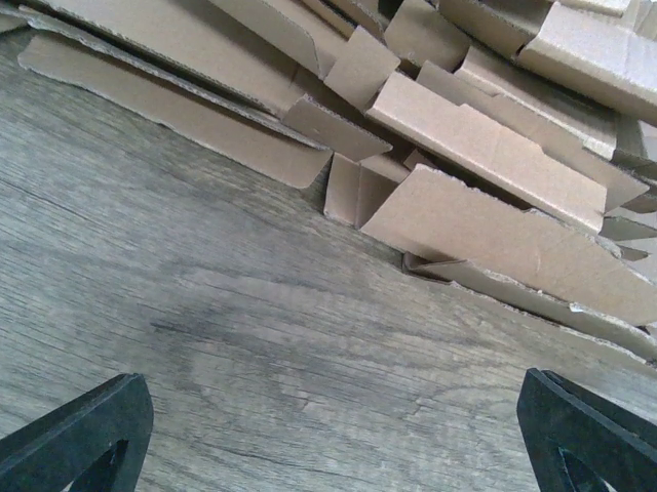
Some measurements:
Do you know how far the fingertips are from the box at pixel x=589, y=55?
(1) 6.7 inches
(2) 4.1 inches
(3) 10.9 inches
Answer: 1
